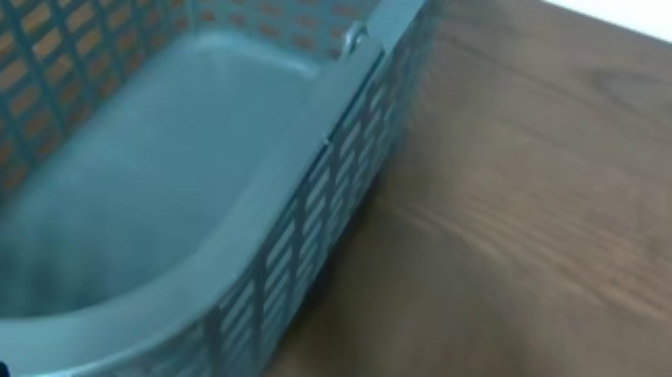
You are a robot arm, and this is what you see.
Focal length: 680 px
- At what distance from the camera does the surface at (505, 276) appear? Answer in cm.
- 51.9 centimetres
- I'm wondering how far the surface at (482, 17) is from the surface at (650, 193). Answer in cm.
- 26.0 centimetres
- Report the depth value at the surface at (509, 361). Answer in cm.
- 47.7 centimetres
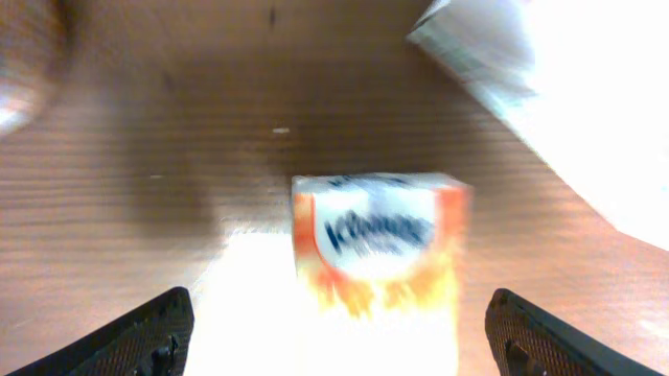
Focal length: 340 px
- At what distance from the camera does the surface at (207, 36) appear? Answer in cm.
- 11.1 centimetres
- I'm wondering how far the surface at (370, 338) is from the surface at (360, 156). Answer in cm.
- 6.2 centimetres
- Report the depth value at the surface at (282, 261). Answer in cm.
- 13.2 centimetres
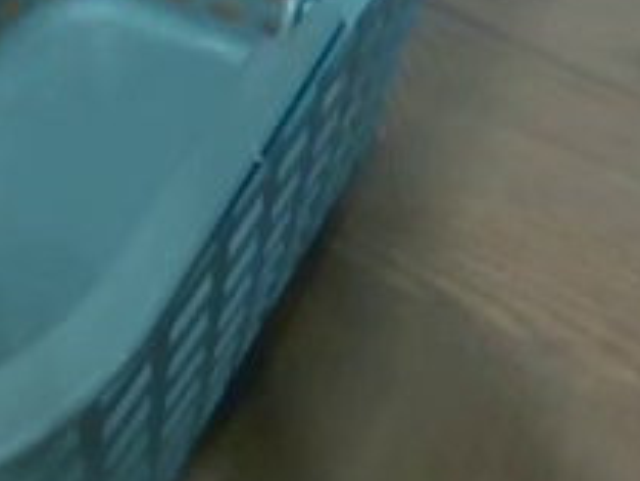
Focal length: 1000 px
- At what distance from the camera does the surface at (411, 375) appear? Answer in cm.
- 51.5 centimetres
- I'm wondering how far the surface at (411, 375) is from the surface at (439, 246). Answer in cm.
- 8.5 centimetres
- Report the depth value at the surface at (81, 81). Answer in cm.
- 58.0 centimetres
